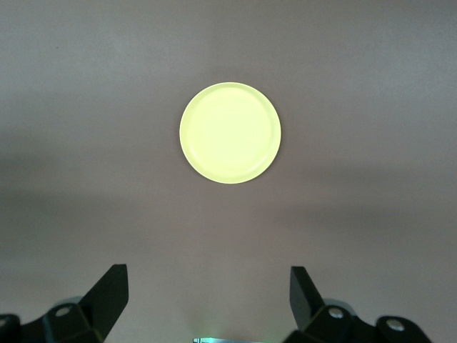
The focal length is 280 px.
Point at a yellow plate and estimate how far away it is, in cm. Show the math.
Location: (230, 126)
Opposite edges: (230, 82), (230, 183)
Apparent size = 183 - 82 = 101 px
Actual size ≈ 18.6 cm
Depth = focal length · actual size / apparent size = 280 · 18.6 / 101 = 51.6 cm
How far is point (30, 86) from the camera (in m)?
0.519
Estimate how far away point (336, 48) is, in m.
0.479
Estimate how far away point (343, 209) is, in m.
0.546
